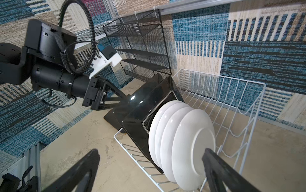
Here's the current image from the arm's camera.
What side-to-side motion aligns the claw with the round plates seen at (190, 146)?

right 9.5 centimetres

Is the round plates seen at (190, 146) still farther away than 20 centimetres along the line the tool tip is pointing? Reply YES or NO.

NO

